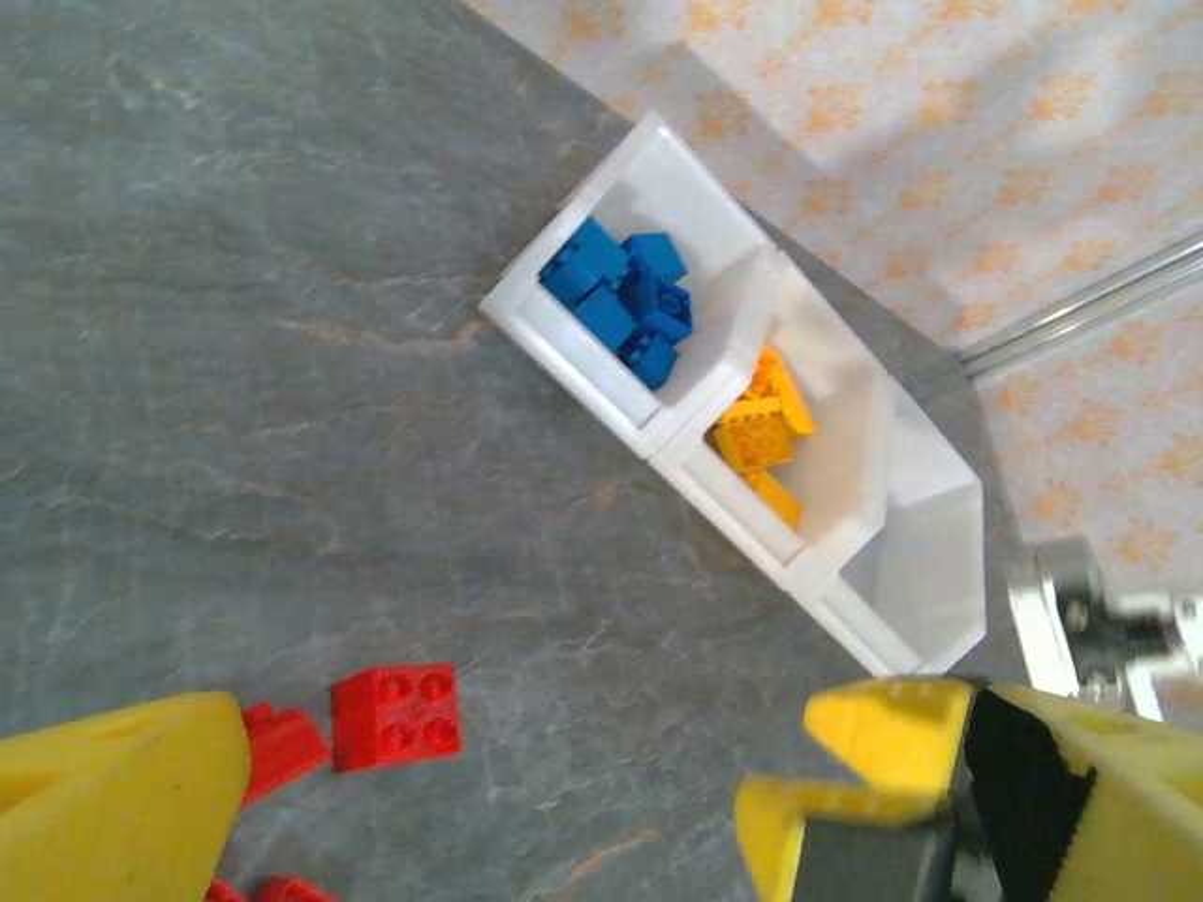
Between the white three-compartment tray at <884, 559> and the red lego at <395, 715>, which one has the shorter length in reality?
the red lego

Moving the red lego at <395, 715> toward the white three-compartment tray at <884, 559>: is that a move to the left or to the right in this view?
right

Camera-relative depth: does the red lego at <395, 715> move closer or farther to get to the white three-compartment tray at <884, 559>?
farther

